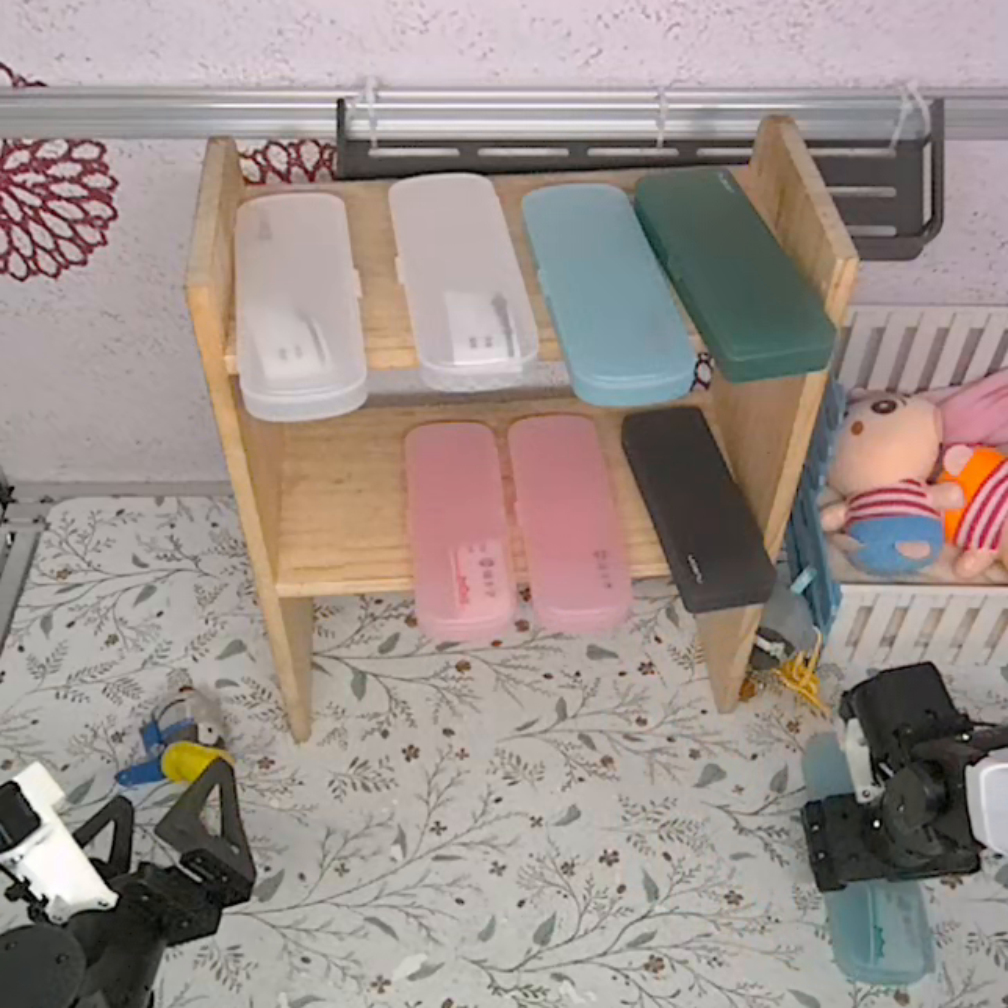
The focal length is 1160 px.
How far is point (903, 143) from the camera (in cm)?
95.2
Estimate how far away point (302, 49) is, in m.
0.92
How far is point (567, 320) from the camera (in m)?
0.71
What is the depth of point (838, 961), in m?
0.91
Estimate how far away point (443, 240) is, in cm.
77.5
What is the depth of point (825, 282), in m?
0.71
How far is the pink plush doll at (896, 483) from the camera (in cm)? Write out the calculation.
Opposite edges: (896, 393), (896, 573)
Actual size ~ 16.9 cm
Size in the image = 573 - 393 = 180 px
Depth = focal length * actual size / size in the image = 1160 * 16.9 / 180 = 108.9 cm
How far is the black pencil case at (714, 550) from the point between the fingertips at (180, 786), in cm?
42.6
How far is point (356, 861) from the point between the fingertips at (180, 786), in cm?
25.4
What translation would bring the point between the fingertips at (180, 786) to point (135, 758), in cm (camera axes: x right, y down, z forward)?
-11.1, 1.9, 26.7
